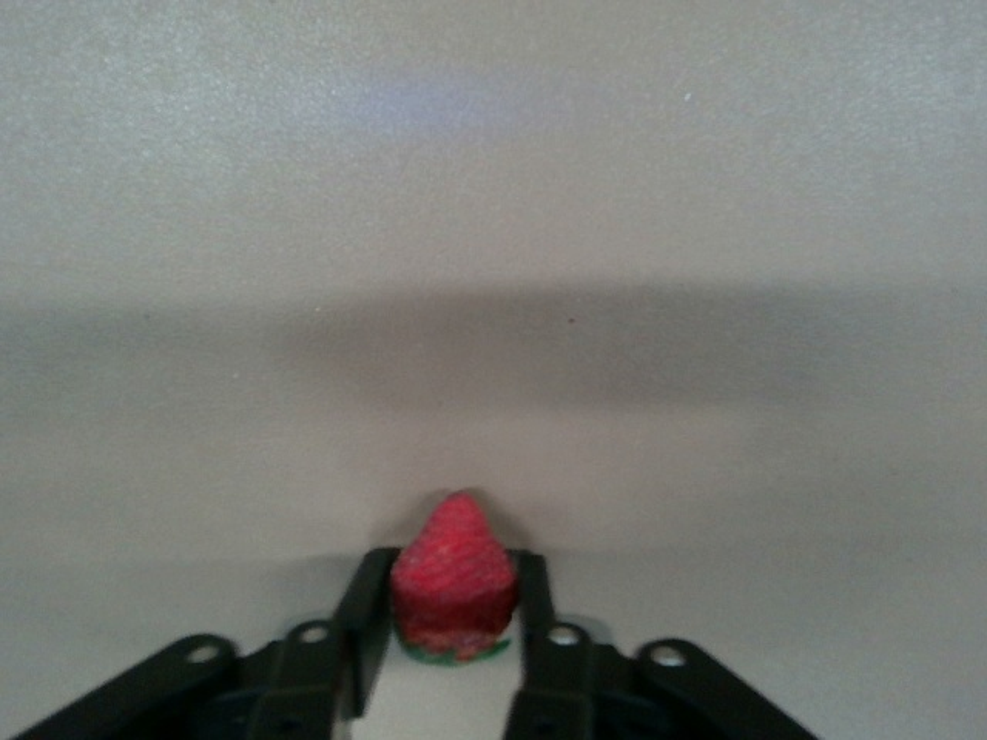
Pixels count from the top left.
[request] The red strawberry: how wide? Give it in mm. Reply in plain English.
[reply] The true width of the red strawberry is 30 mm.
